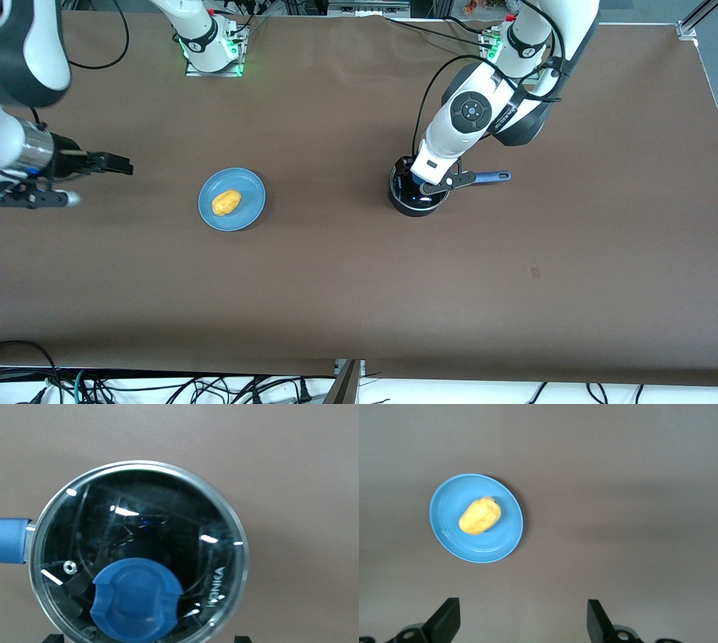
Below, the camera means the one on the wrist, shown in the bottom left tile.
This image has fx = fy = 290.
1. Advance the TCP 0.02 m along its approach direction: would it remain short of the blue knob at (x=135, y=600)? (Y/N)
Y
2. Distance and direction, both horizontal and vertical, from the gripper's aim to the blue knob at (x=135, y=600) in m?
left: 0.012 and up: 0.014
